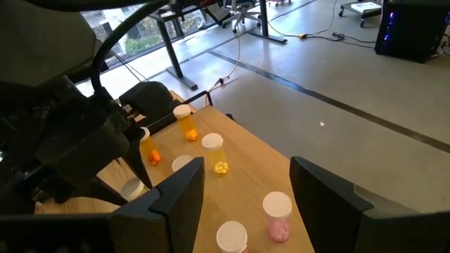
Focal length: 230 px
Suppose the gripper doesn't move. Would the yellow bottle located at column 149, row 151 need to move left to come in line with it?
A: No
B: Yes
A
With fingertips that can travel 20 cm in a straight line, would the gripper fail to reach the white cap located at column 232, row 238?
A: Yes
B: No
B
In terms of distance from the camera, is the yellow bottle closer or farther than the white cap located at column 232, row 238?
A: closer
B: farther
B
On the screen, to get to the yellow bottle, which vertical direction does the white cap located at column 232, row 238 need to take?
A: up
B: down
A
